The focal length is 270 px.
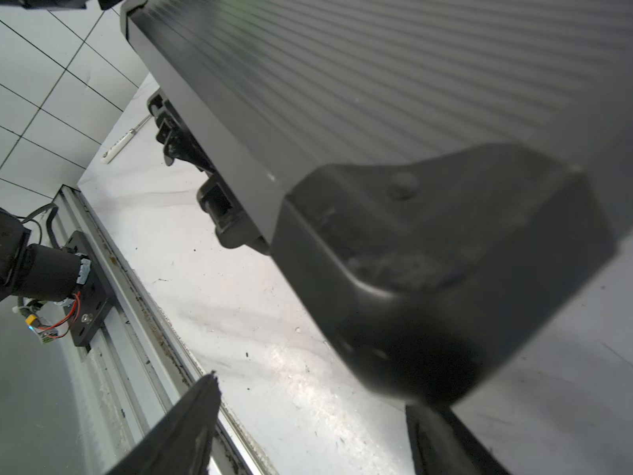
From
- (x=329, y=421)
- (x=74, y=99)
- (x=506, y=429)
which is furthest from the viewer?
(x=74, y=99)

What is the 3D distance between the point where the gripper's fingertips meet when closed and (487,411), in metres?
0.104

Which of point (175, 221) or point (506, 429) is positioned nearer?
point (506, 429)

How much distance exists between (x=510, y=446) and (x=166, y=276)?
0.320m

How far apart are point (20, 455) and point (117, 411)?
17.6 cm

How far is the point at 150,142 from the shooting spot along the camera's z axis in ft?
1.473

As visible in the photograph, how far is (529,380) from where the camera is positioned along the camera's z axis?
0.442 ft

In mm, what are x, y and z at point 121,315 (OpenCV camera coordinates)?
(-232, 86, 312)

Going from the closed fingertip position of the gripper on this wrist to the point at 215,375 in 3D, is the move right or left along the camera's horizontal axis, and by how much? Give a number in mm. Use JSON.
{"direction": "left", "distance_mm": 84}

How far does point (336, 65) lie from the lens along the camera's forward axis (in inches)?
3.37

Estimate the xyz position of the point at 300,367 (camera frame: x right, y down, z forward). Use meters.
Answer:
(-0.012, 0.087, 0.191)

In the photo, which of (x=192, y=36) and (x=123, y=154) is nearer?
(x=192, y=36)

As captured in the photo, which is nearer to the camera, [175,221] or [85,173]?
[175,221]

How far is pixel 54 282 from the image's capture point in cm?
33.0

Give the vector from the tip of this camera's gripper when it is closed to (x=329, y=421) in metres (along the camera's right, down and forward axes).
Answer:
(0.009, 0.059, 0.074)

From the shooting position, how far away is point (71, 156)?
1.791 ft

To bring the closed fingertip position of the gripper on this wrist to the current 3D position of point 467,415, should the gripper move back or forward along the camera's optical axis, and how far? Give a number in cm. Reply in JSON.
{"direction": "forward", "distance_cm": 4.6}

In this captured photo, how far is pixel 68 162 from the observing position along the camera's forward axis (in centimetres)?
54.6

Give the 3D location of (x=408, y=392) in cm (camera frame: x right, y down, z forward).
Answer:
(1.7, 2.7, 4.9)

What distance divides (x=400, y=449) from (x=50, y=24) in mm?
765

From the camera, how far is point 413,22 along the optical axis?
8.3cm

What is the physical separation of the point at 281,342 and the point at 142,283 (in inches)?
8.43

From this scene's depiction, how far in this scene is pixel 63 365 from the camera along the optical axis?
1.082 ft

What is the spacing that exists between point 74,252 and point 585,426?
0.568 m

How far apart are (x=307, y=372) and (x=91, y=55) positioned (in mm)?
686

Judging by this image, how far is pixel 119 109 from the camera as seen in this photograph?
57.1 cm

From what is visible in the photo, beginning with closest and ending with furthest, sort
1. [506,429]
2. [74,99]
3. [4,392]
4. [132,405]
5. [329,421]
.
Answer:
[506,429]
[329,421]
[132,405]
[4,392]
[74,99]
